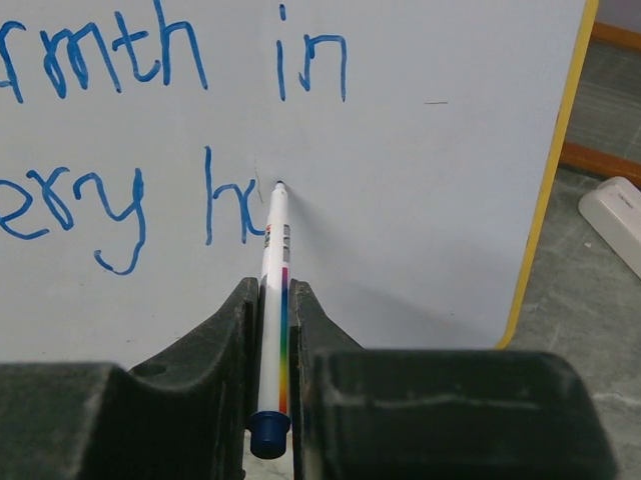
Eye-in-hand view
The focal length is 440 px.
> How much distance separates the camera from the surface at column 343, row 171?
Approximately 212 mm.
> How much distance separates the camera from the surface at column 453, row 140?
Approximately 213 mm.
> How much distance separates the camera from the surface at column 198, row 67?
Approximately 178 mm.
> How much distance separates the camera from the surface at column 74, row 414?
Approximately 33 mm.
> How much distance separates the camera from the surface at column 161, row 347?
Approximately 244 mm.
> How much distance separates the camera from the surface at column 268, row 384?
Approximately 104 mm.
